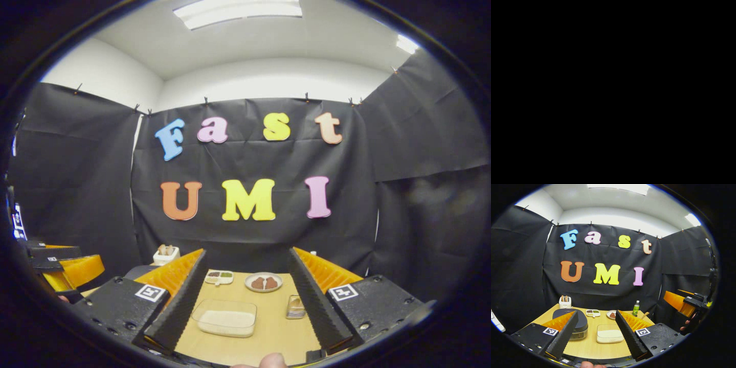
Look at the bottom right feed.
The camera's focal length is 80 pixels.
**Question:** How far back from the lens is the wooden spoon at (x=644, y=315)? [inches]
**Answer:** 21.8 in

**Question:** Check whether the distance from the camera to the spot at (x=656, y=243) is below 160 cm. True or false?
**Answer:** True

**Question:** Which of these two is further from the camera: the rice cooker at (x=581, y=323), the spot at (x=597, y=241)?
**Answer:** The spot at (x=597, y=241)

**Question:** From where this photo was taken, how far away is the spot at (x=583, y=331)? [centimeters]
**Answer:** 32.0 cm

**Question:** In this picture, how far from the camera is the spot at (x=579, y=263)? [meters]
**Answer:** 0.945 m

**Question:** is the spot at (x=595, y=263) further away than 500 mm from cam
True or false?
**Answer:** True

